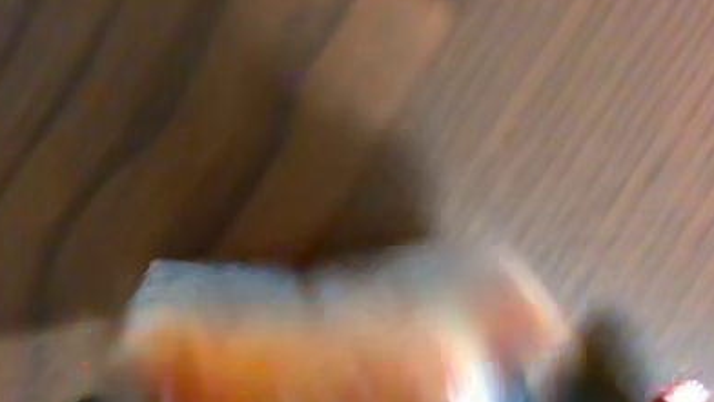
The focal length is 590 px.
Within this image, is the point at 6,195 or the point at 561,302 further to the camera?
the point at 561,302

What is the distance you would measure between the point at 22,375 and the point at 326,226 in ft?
0.23

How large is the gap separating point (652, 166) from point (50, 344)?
0.441ft

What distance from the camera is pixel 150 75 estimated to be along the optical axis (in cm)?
11.2

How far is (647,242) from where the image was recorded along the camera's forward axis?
13.8cm

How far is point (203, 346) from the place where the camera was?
0.09m

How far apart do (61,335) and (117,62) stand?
0.06m

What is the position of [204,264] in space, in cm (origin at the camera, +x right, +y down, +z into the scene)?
(-3.1, 1.3, 11.8)

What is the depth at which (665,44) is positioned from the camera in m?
0.13

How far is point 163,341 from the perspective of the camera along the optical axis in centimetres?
8.8

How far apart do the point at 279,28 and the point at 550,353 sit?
9.3 centimetres

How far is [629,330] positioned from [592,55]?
63 mm

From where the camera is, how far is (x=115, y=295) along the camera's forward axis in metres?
0.12

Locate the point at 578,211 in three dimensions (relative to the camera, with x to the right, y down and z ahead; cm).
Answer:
(4.8, 0.3, 13.3)

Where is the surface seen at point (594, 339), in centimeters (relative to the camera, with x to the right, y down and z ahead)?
(5.4, 3.2, 13.8)

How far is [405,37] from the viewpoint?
121mm

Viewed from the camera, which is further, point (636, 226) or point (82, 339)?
point (636, 226)

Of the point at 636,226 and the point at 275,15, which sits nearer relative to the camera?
the point at 275,15

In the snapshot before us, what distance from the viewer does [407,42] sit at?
0.398 ft

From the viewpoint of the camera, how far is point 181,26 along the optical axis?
0.369ft

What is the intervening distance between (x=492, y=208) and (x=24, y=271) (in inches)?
3.82
